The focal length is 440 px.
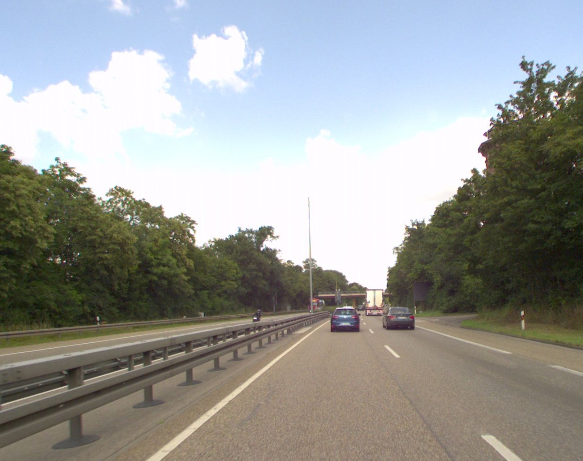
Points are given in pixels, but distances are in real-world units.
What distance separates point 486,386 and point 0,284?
26.8 meters

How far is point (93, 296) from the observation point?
3583 cm

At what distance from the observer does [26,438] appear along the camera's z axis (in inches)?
156

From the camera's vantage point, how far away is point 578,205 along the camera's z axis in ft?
64.5

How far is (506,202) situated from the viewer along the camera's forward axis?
23183 millimetres

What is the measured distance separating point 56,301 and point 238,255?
47.6 meters

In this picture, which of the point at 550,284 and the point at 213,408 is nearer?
the point at 213,408

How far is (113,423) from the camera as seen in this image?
6.09m

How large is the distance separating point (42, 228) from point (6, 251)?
2.46m

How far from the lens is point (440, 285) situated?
52.8 metres

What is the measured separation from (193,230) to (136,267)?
62.5 ft

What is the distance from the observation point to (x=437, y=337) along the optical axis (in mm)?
19981

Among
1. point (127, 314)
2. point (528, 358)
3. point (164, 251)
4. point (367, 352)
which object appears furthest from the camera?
point (164, 251)

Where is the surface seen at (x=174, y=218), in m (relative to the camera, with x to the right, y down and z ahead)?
(-14.95, -1.19, 59.95)

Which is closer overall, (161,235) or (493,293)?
(493,293)

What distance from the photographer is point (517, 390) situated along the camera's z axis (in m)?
7.16

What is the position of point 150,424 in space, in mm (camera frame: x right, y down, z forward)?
(-1882, 2584, 5790)

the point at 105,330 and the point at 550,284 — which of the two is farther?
the point at 105,330

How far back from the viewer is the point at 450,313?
48.4 meters

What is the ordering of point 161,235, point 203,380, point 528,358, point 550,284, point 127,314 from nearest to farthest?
1. point 203,380
2. point 528,358
3. point 550,284
4. point 127,314
5. point 161,235

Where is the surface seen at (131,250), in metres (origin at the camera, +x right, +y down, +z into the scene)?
(-12.82, 1.81, 37.46)

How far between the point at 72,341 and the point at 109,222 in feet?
38.9

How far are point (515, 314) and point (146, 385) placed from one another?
2677cm
